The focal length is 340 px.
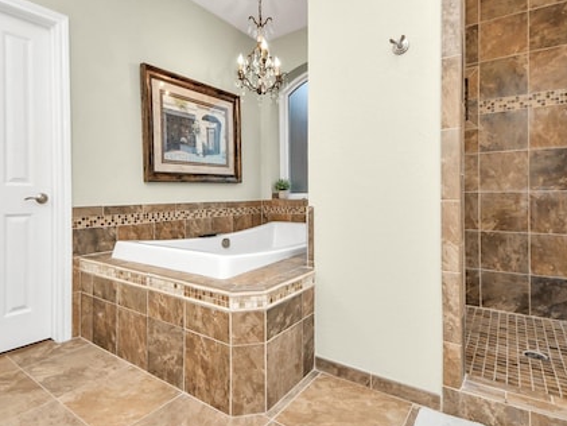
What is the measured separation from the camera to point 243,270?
1719 mm

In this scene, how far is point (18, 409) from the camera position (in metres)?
1.47

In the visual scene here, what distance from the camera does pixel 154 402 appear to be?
1.51 metres

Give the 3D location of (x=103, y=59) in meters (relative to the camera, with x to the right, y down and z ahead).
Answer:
(-1.22, -1.03, 2.21)

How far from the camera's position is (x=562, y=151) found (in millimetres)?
2264

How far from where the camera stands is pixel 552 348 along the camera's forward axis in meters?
1.92

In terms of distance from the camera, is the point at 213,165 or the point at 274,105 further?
the point at 274,105

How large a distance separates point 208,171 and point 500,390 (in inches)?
96.2

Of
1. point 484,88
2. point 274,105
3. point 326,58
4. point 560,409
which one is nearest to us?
point 560,409

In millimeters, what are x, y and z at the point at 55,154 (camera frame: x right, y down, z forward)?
(-1379, -360, 2015)

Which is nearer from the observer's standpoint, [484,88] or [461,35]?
[461,35]

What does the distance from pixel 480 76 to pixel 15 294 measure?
3403 millimetres

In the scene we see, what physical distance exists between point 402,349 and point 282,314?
0.56 metres

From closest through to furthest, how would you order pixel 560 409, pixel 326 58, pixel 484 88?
pixel 560 409, pixel 326 58, pixel 484 88

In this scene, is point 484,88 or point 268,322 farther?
point 484,88

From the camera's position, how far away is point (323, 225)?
1.74m

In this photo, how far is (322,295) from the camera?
176 cm

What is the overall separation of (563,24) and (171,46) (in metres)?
2.78

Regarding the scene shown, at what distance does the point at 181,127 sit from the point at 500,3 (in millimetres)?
2565

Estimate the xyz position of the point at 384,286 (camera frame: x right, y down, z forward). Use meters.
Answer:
(0.46, 0.33, 1.58)

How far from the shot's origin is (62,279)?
208cm

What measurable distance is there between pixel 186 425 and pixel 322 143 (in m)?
1.36

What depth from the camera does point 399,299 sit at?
5.07 ft
